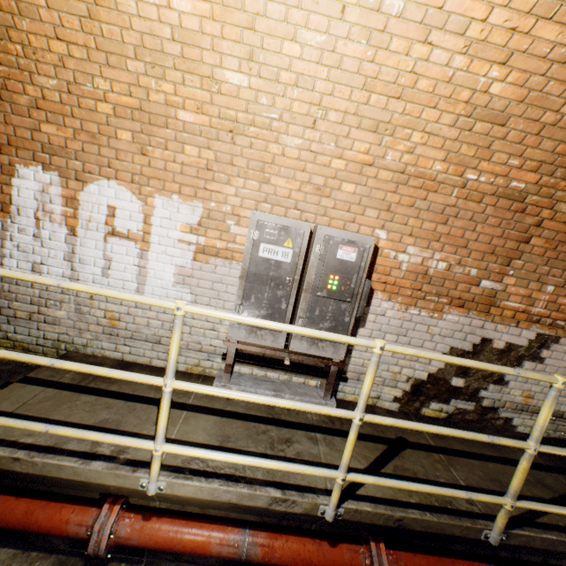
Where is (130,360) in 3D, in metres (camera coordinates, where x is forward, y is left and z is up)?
(3.23, 1.74, -0.88)

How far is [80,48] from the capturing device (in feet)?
7.55

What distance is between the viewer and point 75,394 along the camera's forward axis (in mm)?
2523

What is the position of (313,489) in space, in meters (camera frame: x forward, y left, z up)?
(2.09, -0.23, -1.53)

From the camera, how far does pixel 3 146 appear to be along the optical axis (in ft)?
8.87

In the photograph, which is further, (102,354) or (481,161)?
(102,354)

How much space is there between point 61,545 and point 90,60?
3.82 metres

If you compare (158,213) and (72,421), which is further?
(158,213)

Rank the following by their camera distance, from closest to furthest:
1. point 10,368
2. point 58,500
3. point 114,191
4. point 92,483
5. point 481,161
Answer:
point 92,483 → point 58,500 → point 481,161 → point 114,191 → point 10,368

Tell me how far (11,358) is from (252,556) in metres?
2.12

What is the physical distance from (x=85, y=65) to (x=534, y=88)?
143 inches

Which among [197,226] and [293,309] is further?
[293,309]

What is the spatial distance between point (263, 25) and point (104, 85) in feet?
4.79

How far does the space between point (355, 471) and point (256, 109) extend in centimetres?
320

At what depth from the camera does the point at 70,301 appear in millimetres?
3074

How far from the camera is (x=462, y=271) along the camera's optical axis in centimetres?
311

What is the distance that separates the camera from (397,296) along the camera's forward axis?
3.17 m

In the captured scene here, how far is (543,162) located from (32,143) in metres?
4.77

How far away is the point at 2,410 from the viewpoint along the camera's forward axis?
2186 mm

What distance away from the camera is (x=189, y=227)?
294 centimetres

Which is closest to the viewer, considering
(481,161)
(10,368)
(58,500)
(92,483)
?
(92,483)

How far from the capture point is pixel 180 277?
10.0 feet

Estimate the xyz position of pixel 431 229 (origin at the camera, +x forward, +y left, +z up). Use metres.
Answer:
(2.96, -1.55, 0.56)
